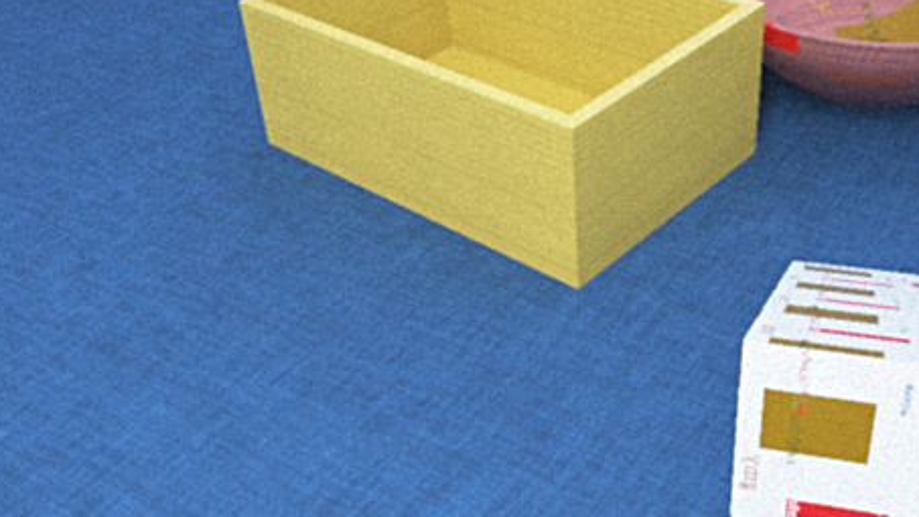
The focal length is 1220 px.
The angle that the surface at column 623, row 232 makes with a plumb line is 0°.
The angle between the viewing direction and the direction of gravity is 54°.
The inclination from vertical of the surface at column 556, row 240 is 0°.
